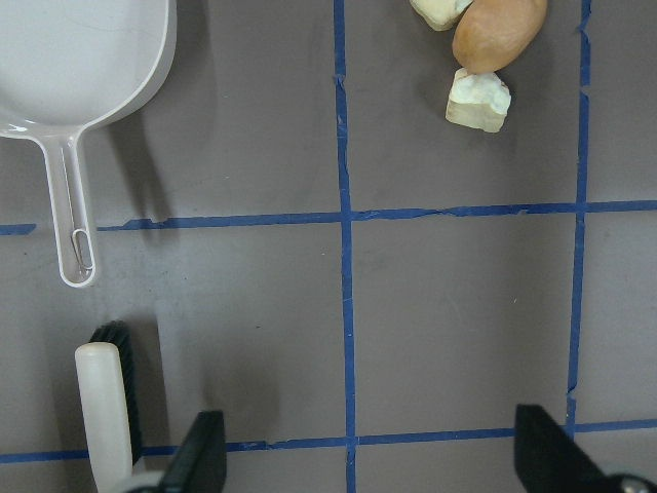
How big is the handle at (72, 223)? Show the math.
Real size: about 13.0 cm
Edges: (59, 136), (83, 287)
Apparent size = sqrt((83 - 59)^2 + (287 - 136)^2) = 153 px
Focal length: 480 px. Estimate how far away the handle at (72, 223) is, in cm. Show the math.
Depth = focal length * real size / apparent size = 480 * 13.0 / 153 = 40.8 cm
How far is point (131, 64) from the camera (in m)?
0.442
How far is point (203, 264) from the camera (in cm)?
47.4
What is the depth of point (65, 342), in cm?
48.0
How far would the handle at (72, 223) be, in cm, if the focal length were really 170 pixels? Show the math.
Depth = focal length * real size / apparent size = 170 * 13.0 / 153 = 14.4 cm
